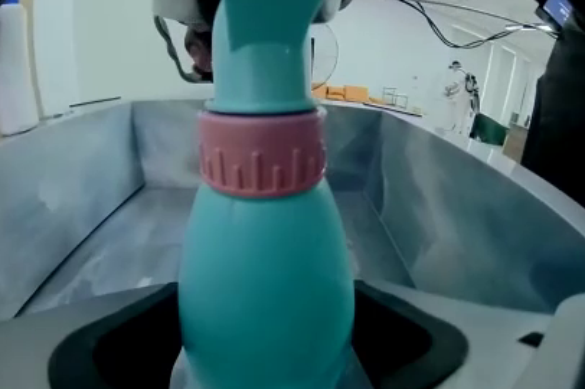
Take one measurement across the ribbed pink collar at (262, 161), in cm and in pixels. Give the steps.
Actual size ≈ 1.9 cm
Edges: (261, 115), (263, 197)
Size in pixels = √((263 - 261)² + (197 - 115)²) = 82 px
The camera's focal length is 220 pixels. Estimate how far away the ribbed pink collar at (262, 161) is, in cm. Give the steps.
Depth = focal length · actual size / size in pixels = 220 · 1.9 / 82 = 5.1 cm
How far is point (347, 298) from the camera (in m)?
0.064
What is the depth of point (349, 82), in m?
3.614
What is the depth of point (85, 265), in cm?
17.0
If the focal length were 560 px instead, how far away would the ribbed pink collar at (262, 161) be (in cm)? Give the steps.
Depth = focal length · actual size / size in pixels = 560 · 1.9 / 82 = 13.0 cm
